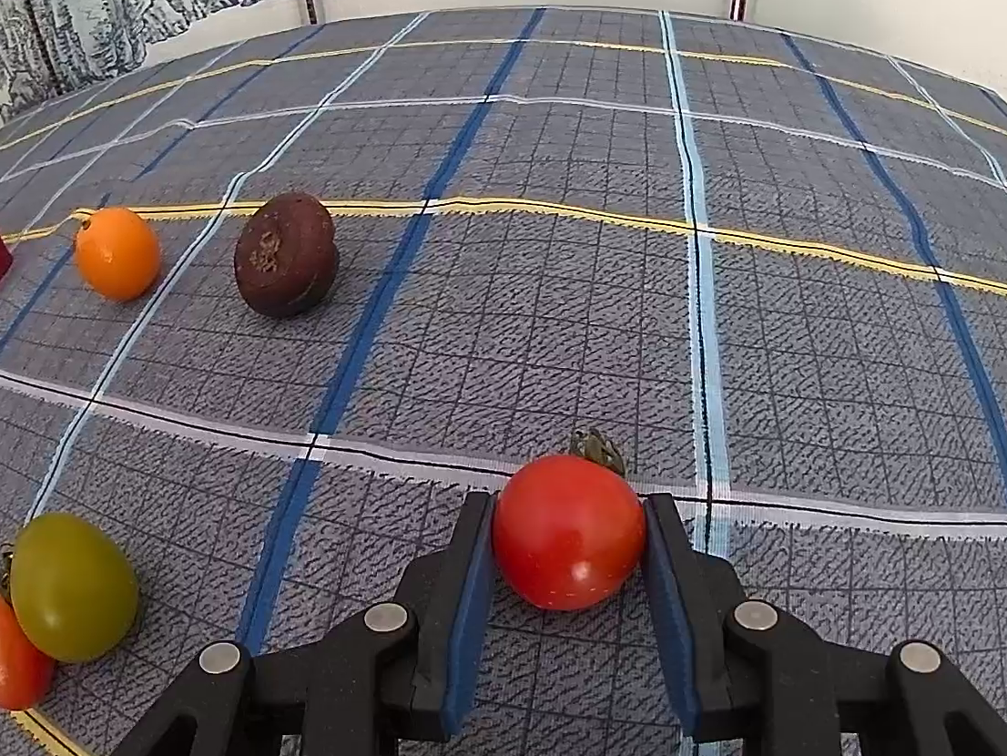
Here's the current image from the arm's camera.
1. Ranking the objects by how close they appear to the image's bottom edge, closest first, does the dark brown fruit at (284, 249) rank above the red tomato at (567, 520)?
No
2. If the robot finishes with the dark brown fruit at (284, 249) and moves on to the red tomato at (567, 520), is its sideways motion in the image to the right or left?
Right
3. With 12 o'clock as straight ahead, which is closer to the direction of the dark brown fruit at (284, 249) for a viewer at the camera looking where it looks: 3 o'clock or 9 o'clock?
9 o'clock
